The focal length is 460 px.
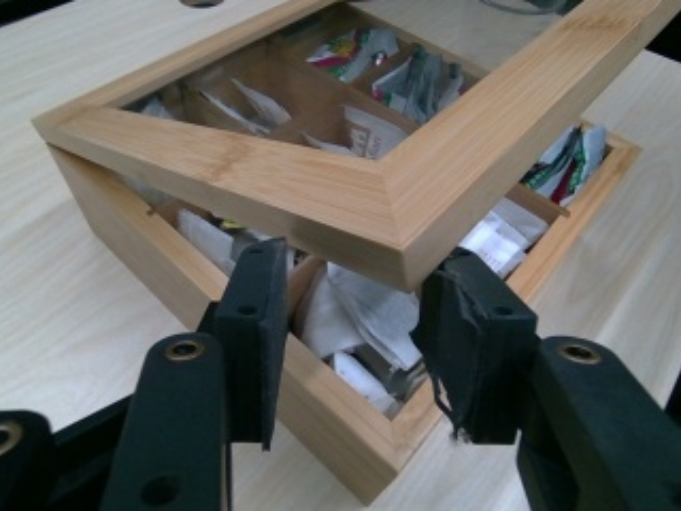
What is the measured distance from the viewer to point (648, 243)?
0.322m

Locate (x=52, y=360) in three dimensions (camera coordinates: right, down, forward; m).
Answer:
(-0.154, 0.056, 0.237)

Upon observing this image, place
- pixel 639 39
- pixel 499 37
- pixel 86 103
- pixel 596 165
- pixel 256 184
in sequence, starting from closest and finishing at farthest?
pixel 256 184, pixel 639 39, pixel 86 103, pixel 596 165, pixel 499 37

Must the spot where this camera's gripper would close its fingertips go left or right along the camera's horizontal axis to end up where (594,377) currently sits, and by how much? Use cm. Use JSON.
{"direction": "right", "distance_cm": 3.0}

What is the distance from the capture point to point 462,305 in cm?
7.9

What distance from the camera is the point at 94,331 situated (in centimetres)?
25.0

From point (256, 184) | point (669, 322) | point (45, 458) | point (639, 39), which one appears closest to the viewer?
point (45, 458)

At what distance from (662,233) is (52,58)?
511mm

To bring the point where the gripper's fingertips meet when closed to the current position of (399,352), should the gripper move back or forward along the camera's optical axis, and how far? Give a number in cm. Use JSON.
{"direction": "forward", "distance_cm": 7.1}

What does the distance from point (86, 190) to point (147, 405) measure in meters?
0.212

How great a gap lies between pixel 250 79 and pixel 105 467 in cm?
27.8

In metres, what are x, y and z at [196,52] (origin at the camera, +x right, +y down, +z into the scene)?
(-0.087, -0.122, 0.273)

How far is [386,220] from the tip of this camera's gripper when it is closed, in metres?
0.029

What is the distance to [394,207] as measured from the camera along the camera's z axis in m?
0.091

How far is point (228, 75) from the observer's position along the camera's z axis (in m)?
0.285

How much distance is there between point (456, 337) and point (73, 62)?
1.468 ft

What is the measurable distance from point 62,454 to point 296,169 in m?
0.081

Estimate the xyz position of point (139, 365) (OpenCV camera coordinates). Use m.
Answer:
(-0.108, 0.059, 0.241)

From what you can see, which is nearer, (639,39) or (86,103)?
(639,39)

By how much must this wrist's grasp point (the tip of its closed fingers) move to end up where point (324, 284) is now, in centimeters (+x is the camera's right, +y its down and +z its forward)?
(-1.1, 0.5, 8.8)

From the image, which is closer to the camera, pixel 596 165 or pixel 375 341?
pixel 375 341

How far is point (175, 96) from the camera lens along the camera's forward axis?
0.263 m

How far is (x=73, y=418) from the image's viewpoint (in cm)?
22.2

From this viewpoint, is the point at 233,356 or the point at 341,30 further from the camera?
the point at 341,30

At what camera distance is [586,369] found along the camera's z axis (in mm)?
65

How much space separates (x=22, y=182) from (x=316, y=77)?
0.708 ft

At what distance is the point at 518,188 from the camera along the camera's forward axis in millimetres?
231
